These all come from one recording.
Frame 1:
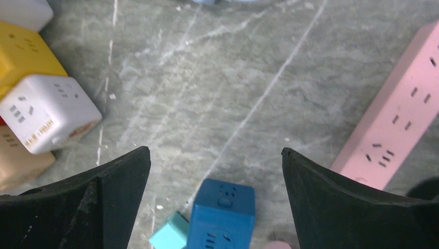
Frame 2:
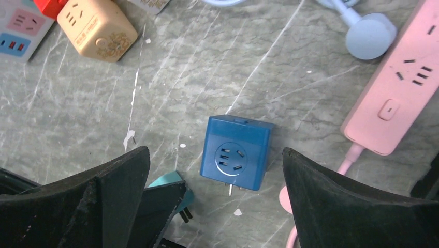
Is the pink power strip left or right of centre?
right
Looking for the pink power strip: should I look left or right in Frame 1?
right
